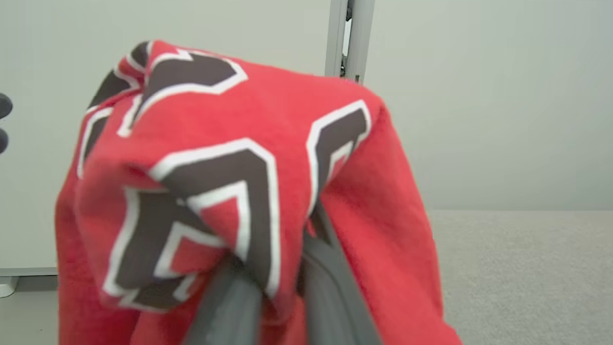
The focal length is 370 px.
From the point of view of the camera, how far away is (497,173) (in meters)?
0.853

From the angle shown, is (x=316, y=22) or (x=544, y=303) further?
(x=316, y=22)

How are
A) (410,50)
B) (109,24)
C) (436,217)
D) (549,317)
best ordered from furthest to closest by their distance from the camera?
(410,50) > (109,24) > (436,217) > (549,317)

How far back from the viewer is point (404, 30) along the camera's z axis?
0.689 metres

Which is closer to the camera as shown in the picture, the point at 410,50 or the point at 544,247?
the point at 544,247

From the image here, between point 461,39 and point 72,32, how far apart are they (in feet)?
2.308

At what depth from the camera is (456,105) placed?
30.17 inches

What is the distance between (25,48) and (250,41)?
38.5cm

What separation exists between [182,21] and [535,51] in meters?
0.684

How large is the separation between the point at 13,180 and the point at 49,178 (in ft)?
0.223

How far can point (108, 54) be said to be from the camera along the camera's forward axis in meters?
0.616

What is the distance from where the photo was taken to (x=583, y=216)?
515 mm

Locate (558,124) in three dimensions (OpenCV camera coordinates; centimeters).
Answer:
(55.3, -10.5, 82.2)

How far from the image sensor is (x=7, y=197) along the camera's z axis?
0.682m

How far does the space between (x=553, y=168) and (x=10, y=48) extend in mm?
1135

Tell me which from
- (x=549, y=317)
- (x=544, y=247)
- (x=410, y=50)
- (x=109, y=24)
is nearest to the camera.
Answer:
(x=549, y=317)

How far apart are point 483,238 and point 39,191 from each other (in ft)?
2.566

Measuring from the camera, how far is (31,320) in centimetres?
72.2

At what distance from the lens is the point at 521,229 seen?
0.474 meters

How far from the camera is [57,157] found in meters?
0.669

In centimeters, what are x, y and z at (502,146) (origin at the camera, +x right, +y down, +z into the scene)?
(43.1, -5.7, 82.4)

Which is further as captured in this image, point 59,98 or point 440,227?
point 59,98

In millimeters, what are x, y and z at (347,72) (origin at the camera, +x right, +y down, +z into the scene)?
(78, -194, 714)
